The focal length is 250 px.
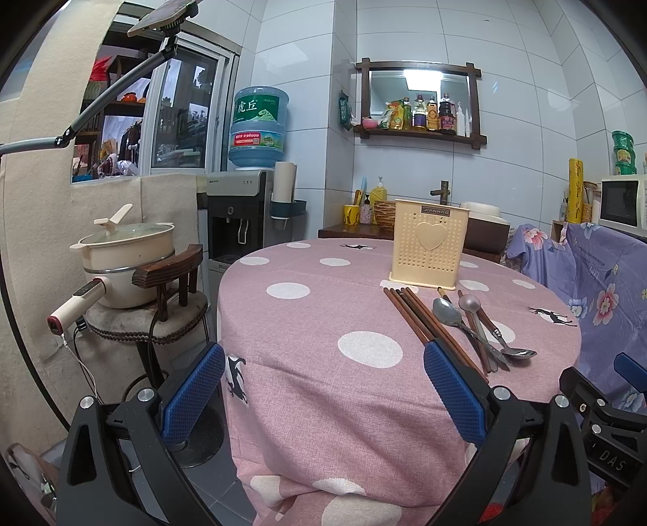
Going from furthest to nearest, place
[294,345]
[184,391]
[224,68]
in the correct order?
[224,68], [294,345], [184,391]

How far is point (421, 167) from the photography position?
1246 mm

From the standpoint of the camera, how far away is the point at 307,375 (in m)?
0.209

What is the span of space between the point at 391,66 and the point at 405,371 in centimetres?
162.7

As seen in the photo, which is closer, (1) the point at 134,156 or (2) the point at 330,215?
(1) the point at 134,156

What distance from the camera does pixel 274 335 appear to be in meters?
0.270

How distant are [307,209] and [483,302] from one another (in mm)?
941

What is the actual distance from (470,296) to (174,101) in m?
1.317

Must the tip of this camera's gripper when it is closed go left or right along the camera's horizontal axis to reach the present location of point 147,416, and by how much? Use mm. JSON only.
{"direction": "left", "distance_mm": 53}

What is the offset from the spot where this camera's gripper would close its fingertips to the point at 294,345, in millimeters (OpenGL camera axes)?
(-31, -45, -123)

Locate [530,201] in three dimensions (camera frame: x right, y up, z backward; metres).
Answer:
(1.188, 0.398, -1.016)

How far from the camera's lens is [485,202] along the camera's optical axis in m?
1.146

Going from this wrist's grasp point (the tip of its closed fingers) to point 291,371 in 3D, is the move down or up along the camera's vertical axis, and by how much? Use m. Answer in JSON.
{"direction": "down", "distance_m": 0.059}

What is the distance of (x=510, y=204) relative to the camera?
3.543 feet

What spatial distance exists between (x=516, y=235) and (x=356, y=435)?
39.98 inches

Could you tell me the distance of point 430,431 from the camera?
0.514 ft

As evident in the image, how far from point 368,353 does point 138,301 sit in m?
0.533

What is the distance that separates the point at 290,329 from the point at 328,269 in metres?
0.251

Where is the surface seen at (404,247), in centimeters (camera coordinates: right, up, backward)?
(14.7, 4.3, -43.5)

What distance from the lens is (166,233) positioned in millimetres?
515

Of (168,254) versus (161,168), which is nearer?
(168,254)

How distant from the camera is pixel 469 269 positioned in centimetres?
57.7

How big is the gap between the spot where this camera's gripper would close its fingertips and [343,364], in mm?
112

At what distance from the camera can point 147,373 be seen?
576 millimetres

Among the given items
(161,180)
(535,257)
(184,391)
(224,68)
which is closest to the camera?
(184,391)

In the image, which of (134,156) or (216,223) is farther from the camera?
(216,223)

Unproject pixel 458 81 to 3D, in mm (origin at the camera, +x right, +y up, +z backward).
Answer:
(801, 1125, -982)
